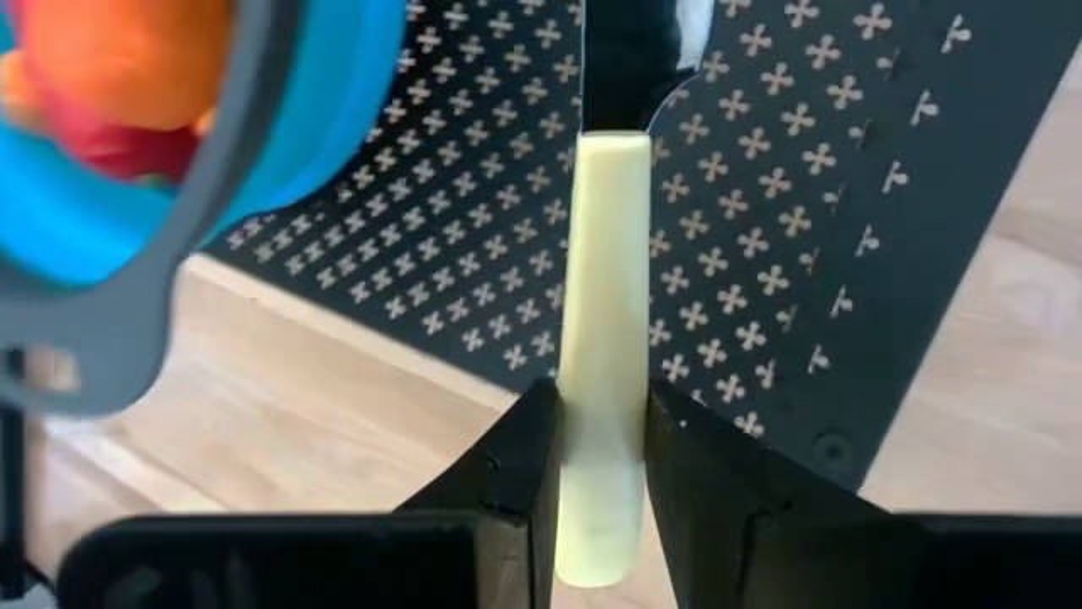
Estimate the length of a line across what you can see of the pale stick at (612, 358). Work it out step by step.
True size ≈ 1.6 cm
Endpoints: (560, 358), (648, 359)
Size in pixels = √((648 − 560)² + (359 − 358)²) = 88 px
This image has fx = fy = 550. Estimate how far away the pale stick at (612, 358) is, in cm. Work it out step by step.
Depth = focal length × true size ÷ size in pixels = 550 × 1.6 ÷ 88 = 10.0 cm
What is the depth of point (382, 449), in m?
0.388
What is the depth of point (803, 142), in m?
0.135
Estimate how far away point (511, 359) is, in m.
0.177
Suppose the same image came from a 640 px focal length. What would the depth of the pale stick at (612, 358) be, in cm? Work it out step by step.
Depth = focal length × true size ÷ size in pixels = 640 × 1.6 ÷ 88 = 11.6 cm
